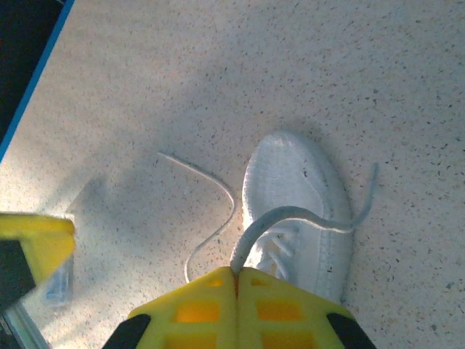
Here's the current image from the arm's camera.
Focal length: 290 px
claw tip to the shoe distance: 167 millimetres.
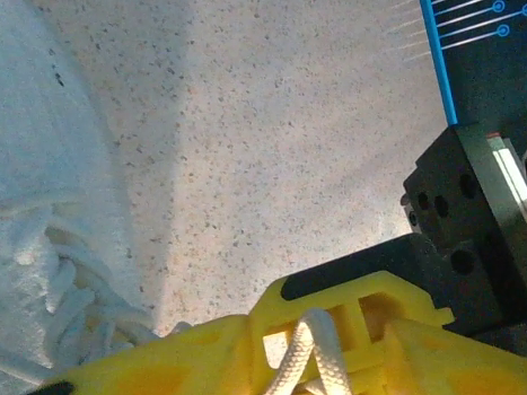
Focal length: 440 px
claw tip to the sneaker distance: 105 millimetres.
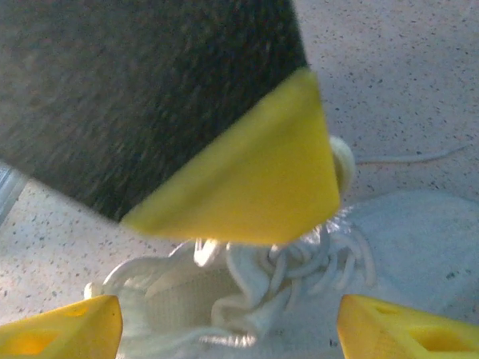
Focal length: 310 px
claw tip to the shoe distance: 63 millimetres.
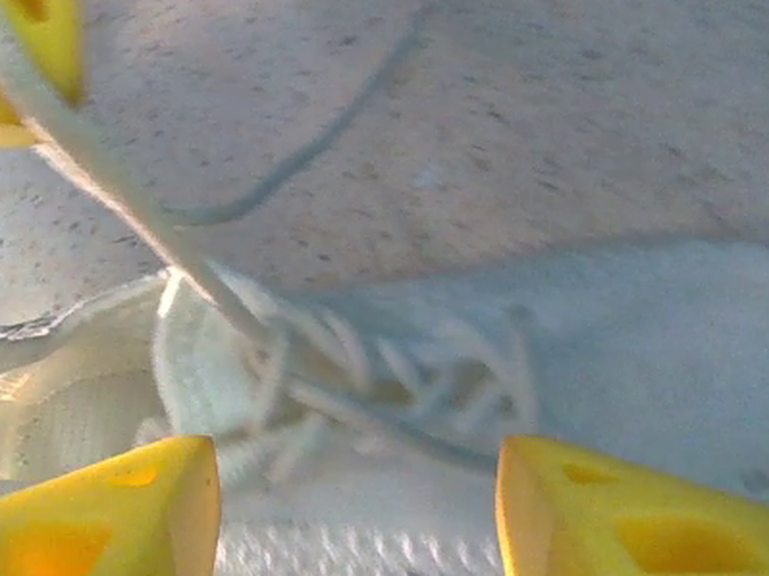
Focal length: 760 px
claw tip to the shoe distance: 122 millimetres.
